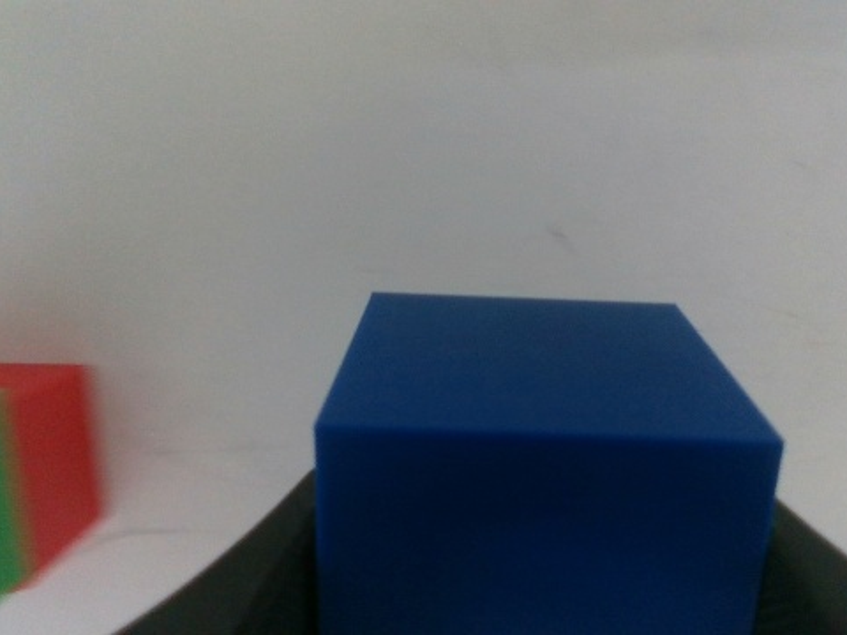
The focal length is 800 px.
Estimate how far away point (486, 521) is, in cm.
9.4
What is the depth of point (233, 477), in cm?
26.2
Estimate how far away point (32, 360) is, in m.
0.251
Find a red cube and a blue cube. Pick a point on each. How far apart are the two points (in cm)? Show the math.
Red cube: pixel (44, 397), depth ≈ 22.0 cm
Blue cube: pixel (551, 447), depth ≈ 9.3 cm
Gap in the image plane ≈ 12.8 cm
Depth gap = 22.0 - 9.3 = 12.7 cm
Total distance = sqrt(gap in the image plane^2 + depth gap^2) = sqrt(12.8^2 + 12.7^2) = 18.0 cm
